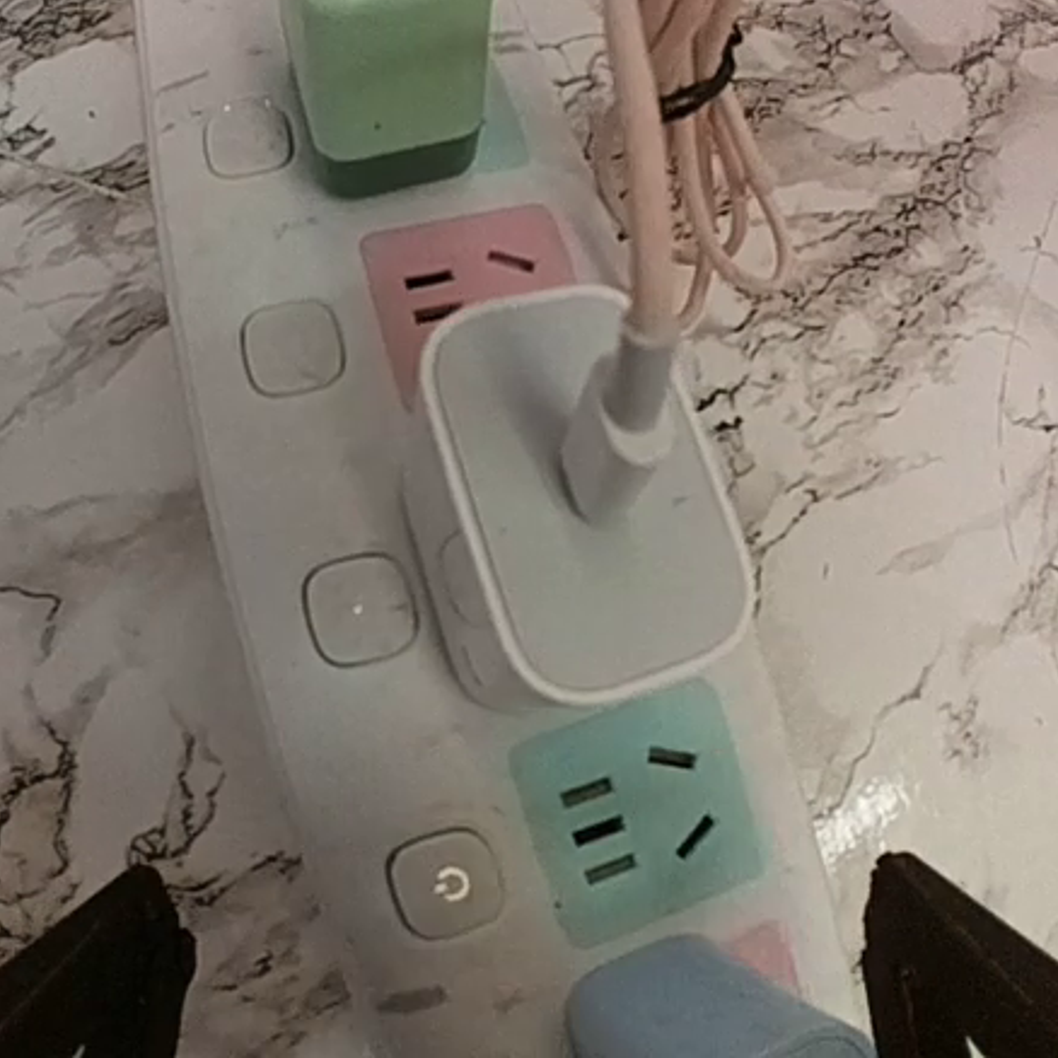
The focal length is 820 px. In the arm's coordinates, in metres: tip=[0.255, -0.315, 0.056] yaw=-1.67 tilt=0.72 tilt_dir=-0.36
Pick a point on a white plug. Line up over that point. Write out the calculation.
White plug: pixel (583, 506)
Spot straight below the gripper: (498, 894)
Error right in the image ≈ 0.001 m
Error up in the image ≈ 0.046 m
Image right, in the arm's axes = (cos(yaw), sin(yaw)) = (cos(-1.67), sin(-1.67)) = (-0.099, -0.995)
Image up, in the arm's axes = (-sin(yaw), cos(yaw)) = (0.995, -0.099)
Move = error right × image right + error up × image up = 0.001 × (-0.099, -0.995) + 0.046 × (0.995, -0.099) = (0.046, -0.006) m
Target = tip + move = (0.255, -0.315) + (0.046, -0.006) = (0.301, -0.321) m
Distance to move = √(0.046² + (-0.006)²) = 0.046 m
Lined up already (within 0.02 m)? 0.046 ≥ 0.02, so no
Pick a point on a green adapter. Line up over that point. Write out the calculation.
Green adapter: pixel (382, 22)
Spot straight below the gripper: (498, 894)
Error right in the image ≈ -0.021 m
Error up in the image ≈ 0.107 m
Image right, in the arm's axes = (cos(yaw), sin(yaw)) = (cos(-1.67), sin(-1.67)) = (-0.099, -0.995)
Image up, in the arm's axes = (-sin(yaw), cos(yaw)) = (0.995, -0.099)
Move = error right × image right + error up × image up = -0.021 × (-0.099, -0.995) + 0.107 × (0.995, -0.099) = (0.109, 0.010) m
Target = tip + move = (0.255, -0.315) + (0.109, 0.010) = (0.364, -0.305) m
Distance to move = √(0.109² + 0.010²) = 0.109 m
Lined up already (within 0.02 m)? 0.109 ≥ 0.02, so no
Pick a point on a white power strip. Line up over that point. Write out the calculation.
White power strip: pixel (211, 262)
Spot straight below the gripper: (498, 894)
Error right in the image ≈ -0.046 m
Error up in the image ≈ 0.096 m
Image right, in the arm's axes = (cos(yaw), sin(yaw)) = (cos(-1.67), sin(-1.67)) = (-0.099, -0.995)
Image up, in the arm's axes = (-sin(yaw), cos(yaw)) = (0.995, -0.099)
Move = error right × image right + error up × image up = -0.046 × (-0.099, -0.995) + 0.096 × (0.995, -0.099) = (0.100, 0.036) m
Target = tip + move = (0.255, -0.315) + (0.100, 0.036) = (0.355, -0.279) m
Distance to move = √(0.100² + 0.036²) = 0.106 m
Lined up already (within 0.02 m)? 0.106 ≥ 0.02, so no
